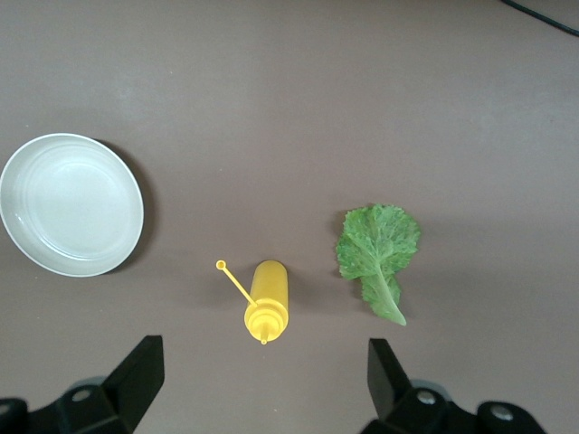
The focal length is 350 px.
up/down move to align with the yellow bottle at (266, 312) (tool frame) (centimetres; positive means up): -6.3
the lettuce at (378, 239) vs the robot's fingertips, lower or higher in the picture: higher
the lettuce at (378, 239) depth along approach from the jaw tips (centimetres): 31.9
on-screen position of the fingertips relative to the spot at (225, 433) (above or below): above
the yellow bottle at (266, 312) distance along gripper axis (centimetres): 19.9
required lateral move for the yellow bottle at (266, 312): left
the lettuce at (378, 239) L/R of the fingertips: right
